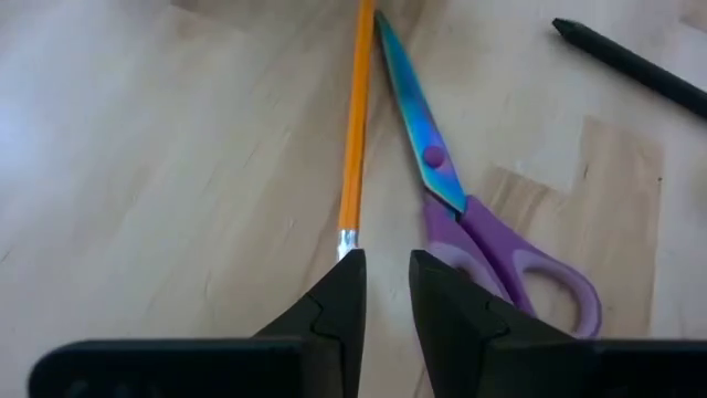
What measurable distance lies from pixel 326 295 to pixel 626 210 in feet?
0.534

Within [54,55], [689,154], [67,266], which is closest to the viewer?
[67,266]

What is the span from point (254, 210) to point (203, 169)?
29mm

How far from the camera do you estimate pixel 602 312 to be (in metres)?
0.149

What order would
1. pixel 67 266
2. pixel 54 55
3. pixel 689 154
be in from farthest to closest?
pixel 689 154 → pixel 54 55 → pixel 67 266

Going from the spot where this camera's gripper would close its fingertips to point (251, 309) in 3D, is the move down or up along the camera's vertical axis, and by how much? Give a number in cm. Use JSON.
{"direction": "down", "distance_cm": 2.1}

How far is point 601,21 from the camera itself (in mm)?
205

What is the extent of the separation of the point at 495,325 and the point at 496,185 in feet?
0.369

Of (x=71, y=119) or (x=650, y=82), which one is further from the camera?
(x=650, y=82)

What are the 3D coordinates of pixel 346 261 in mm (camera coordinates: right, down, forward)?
(-3, 15, 95)

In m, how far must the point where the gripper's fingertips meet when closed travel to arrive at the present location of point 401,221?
0.045

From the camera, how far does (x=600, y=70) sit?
19.3cm

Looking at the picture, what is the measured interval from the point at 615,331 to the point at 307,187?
14.2 cm

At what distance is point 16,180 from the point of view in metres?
0.141

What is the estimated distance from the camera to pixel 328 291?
0.076 metres

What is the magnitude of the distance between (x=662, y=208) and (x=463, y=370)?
0.542 ft

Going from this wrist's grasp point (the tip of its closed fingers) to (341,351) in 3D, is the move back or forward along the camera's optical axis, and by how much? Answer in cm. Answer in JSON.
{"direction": "back", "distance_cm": 5.5}

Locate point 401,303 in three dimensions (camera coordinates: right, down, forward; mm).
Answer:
(18, 40, 142)

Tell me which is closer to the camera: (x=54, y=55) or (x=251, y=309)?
(x=251, y=309)

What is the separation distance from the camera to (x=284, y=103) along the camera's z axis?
0.165m

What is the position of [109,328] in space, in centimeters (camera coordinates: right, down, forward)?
(-8.9, 4.5, 12.8)

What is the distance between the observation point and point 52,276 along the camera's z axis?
0.131 meters

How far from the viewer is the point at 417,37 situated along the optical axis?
18.6 centimetres

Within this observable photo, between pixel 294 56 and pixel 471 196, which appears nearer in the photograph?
pixel 471 196

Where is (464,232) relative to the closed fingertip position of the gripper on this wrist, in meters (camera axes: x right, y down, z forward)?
(0.033, -0.007, 0.035)

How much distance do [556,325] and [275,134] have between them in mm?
144

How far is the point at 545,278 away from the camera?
151 mm
